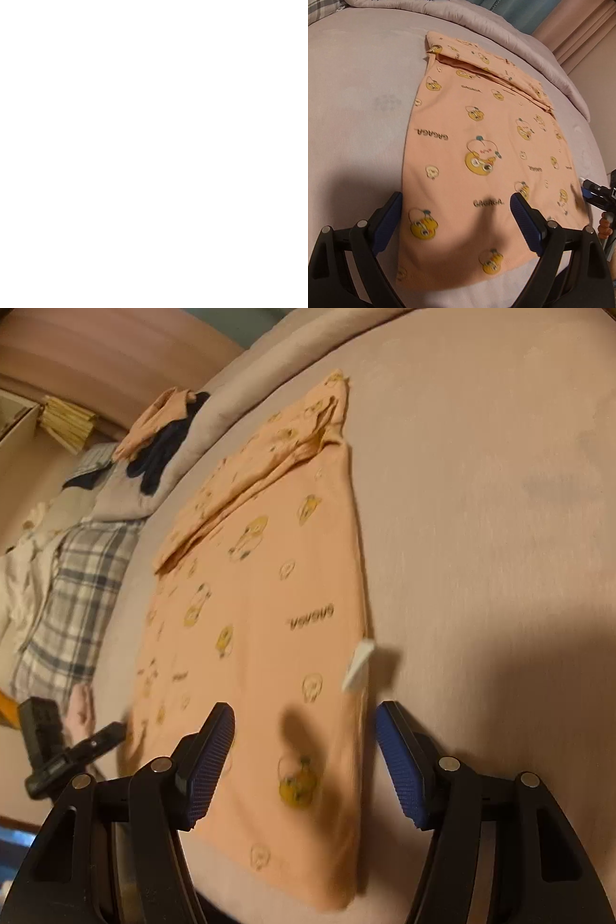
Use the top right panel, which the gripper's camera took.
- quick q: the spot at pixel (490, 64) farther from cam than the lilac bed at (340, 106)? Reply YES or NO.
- YES
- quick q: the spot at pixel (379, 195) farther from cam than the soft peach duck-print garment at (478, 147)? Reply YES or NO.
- NO
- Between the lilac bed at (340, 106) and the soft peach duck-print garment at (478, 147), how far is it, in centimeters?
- The distance is about 14.5 cm.
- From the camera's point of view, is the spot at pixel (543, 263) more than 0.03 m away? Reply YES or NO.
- YES
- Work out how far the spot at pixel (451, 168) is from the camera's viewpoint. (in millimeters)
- Roughly 122 mm.
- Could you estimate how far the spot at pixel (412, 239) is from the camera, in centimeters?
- It's about 8.4 cm away.
